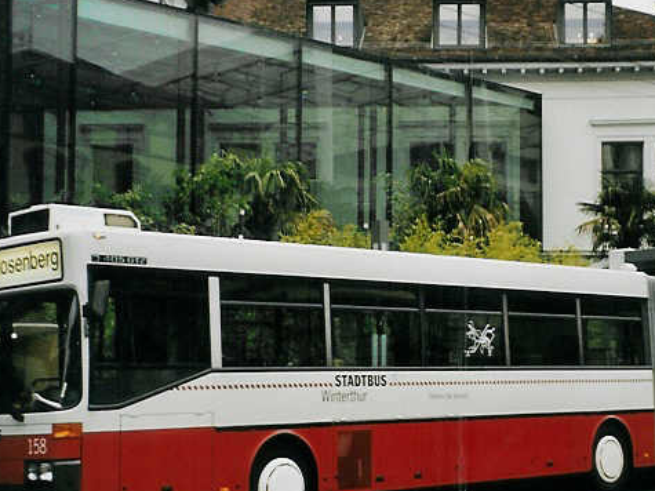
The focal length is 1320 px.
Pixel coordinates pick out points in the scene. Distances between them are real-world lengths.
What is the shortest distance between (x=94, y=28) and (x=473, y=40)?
703 inches

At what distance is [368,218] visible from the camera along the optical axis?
28154 millimetres

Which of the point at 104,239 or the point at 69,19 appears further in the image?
the point at 69,19

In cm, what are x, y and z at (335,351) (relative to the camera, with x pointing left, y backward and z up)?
(-9, -1474, -118)

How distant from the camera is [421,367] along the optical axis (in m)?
15.7

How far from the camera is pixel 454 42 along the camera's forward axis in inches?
1484

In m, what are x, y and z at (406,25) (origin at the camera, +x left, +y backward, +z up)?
(-2.22, -37.19, 6.20)

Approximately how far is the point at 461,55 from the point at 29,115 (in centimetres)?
1768

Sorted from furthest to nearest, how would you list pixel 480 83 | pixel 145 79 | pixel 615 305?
pixel 480 83
pixel 145 79
pixel 615 305

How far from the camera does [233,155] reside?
24563 millimetres

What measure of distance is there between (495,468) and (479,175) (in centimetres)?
1400

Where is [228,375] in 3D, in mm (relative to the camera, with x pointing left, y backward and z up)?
(1016, -13596, -1338)

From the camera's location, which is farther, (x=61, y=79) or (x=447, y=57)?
(x=447, y=57)

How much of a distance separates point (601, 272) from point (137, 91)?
346 inches

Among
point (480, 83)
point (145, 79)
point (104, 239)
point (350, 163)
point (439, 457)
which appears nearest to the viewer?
point (104, 239)

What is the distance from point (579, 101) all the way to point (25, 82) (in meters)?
19.8

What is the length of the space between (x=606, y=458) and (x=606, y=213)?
14.0 meters

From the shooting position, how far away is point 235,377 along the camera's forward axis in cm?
1366

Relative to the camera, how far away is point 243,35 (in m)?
25.4

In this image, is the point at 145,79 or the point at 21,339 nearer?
the point at 21,339

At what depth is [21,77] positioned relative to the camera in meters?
20.8

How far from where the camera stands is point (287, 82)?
26.3 metres

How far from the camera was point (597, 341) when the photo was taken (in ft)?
60.2
